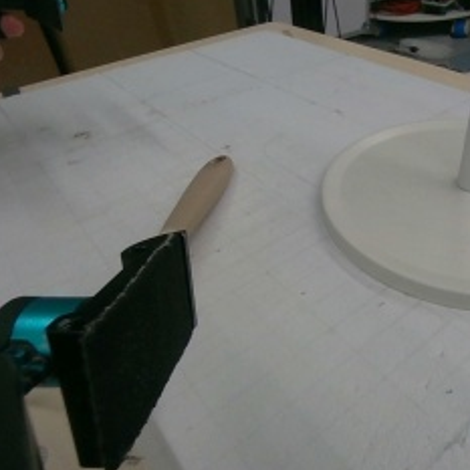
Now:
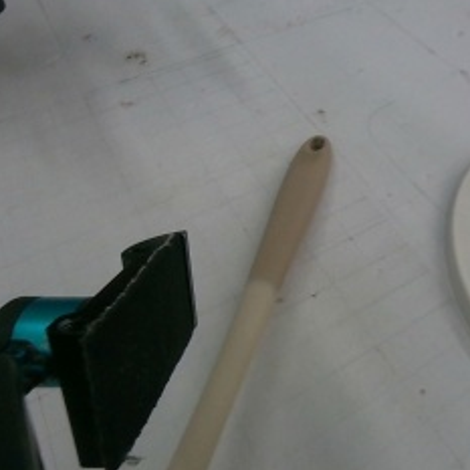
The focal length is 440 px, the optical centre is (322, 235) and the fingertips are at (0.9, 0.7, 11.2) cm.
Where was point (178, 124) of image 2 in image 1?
[114, 168]
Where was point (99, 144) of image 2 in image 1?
[49, 188]
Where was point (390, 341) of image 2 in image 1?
[278, 267]
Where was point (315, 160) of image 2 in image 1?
[217, 166]
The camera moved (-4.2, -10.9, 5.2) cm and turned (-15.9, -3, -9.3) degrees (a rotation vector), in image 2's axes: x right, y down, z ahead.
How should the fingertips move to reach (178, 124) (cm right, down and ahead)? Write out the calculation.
In image 1: (114, 168)
Lens distortion: small
Without the rotation = (114, 168) rotated by (15.9, 3, 9.3) degrees = (148, 3)
Shift in y = 3 - 124 = -121 px
Pixels from centre = 3 - 235 = -232 px
Depth = (focal length * move down - pixels from centre * move ahead) / shift = (440 * (-10.9) - (-232) * 5.2) / (-121) = (-4796 - (-1206.4)) / (-121) = -3589.6 / (-121) = 29.7 cm
Right of the camera = (x - centre x) * depth / focal length = (178 - 322) * 29.7 / 440 = -9.7 cm
Down from the camera = (y - centre y) * depth / focal length = (124 - 235) * 29.7 / 440 = -7.5 cm
Offset = (right, down, depth) - fingertips = (-9.7, -7.5, 29.7) - (0.9, 0.7, 11.2) = (-10.6, -8.2, 18.5) cm
Between the fingers? no
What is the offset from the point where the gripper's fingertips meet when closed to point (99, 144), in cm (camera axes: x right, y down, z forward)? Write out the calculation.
In image 1: (49, 188)
Lens distortion: small
Without the rotation = (49, 188) rotated by (15.9, 3, 9.3) degrees = (80, 16)
Shift in y = 16 - 144 = -128 px
Pixels from centre = 16 - 235 = -219 px
Depth = (focal length * move down - pixels from centre * move ahead) / shift = (440 * (-10.9) - (-219) * 5.2) / (-128) = (-4796 - (-1138.8)) / (-128) = -3657.2 / (-128) = 28.6 cm
Right of the camera = (x - centre x) * depth / focal length = (99 - 322) * 28.6 / 440 = -14.5 cm
Down from the camera = (y - centre y) * depth / focal length = (144 - 235) * 28.6 / 440 = -5.9 cm
Offset = (right, down, depth) - fingertips = (-14.5, -5.9, 28.6) - (0.9, 0.7, 11.2) = (-15.4, -6.6, 17.4) cm
Between the fingers? no
